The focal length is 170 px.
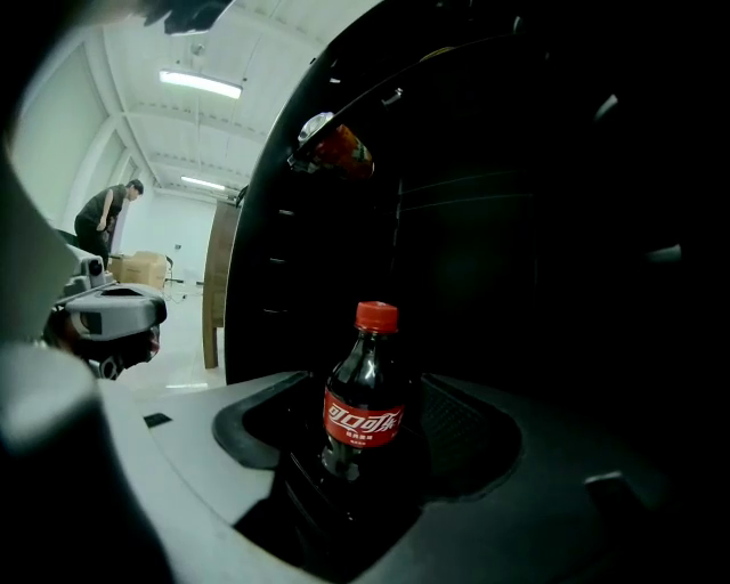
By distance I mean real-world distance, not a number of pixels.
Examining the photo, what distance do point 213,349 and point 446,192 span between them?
3.467 ft

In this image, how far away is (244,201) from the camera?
17.5cm

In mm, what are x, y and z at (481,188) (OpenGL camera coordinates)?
(203, 183, -246)

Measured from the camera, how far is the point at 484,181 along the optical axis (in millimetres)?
243

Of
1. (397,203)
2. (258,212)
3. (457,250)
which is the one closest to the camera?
(258,212)

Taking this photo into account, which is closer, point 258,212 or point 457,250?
point 258,212

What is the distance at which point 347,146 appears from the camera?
195 millimetres

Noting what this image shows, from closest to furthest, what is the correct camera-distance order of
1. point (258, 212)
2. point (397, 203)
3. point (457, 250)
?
point (258, 212) → point (457, 250) → point (397, 203)

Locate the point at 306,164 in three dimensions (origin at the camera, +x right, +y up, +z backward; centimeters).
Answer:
(-9.0, 18.6, -21.1)

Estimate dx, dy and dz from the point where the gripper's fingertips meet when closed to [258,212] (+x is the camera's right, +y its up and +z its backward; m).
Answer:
(-0.138, 0.157, -0.087)

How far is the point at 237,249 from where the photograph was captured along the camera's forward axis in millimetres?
182

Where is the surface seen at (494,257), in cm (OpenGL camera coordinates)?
(20.1, 5.5, -23.4)

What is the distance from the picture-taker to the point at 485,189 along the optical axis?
24.2 cm

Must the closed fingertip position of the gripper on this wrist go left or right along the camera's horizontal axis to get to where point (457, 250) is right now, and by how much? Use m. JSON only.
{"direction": "right", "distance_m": 0.168}

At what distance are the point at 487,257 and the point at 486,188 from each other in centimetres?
12.6

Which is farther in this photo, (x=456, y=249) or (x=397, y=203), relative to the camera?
(x=397, y=203)

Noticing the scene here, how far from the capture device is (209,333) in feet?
2.01

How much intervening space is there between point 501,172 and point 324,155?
0.29 metres

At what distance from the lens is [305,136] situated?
173mm

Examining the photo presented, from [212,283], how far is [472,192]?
3.149ft

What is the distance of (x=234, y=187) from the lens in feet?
13.18

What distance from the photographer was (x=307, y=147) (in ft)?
0.57

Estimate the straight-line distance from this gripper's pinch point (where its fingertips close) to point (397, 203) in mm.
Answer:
402

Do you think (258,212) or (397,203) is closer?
(258,212)

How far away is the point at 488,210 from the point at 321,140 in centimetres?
27.4

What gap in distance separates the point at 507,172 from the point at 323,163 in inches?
11.87
